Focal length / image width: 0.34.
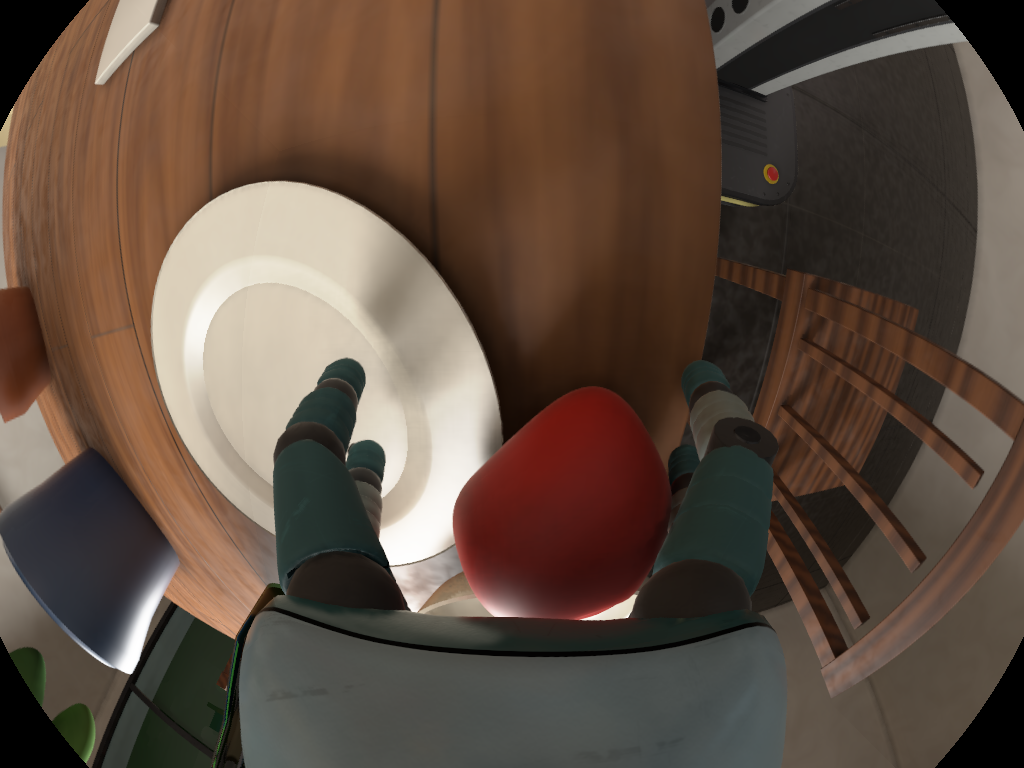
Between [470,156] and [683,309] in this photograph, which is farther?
[683,309]

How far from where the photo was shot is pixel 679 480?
0.112 metres

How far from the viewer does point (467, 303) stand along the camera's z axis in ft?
0.456

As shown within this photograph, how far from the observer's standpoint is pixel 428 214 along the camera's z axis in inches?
4.85

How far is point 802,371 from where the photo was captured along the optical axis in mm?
466

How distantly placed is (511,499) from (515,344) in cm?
7.3

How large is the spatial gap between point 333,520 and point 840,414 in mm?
868

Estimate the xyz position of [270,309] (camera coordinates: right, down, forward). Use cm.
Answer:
(-11.8, -3.6, 13.6)

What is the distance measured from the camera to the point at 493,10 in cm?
8.0

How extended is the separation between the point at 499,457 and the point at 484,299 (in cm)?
6.5

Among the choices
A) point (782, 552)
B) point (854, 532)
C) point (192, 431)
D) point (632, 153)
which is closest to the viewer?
point (632, 153)

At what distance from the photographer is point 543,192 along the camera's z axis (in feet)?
0.388

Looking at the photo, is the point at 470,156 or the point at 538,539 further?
the point at 470,156

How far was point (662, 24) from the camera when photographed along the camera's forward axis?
78 mm

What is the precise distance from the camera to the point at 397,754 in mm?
16

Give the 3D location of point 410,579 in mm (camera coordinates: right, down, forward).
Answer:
(-80, 154, 233)

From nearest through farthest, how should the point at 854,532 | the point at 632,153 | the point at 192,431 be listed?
the point at 632,153
the point at 192,431
the point at 854,532

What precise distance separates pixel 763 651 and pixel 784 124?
0.986 metres

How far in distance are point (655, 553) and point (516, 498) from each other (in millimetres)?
51

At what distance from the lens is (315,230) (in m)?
0.112

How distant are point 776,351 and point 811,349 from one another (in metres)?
0.079

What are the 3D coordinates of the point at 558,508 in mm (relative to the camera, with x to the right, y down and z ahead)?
(13, 34, 89)

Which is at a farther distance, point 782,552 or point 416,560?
point 782,552
